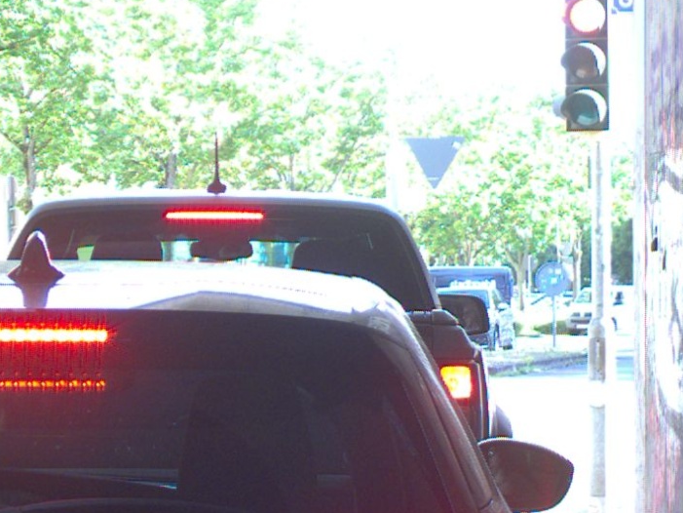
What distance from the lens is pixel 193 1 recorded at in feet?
220

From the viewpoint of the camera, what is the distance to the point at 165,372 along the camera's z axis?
4756mm

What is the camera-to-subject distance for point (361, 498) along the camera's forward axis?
187 inches

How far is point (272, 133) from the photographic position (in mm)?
77884

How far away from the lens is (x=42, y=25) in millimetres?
60731

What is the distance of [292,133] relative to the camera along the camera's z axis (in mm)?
77758

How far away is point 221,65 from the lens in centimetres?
7778

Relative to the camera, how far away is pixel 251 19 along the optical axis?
263 ft

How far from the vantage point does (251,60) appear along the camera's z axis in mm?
77445
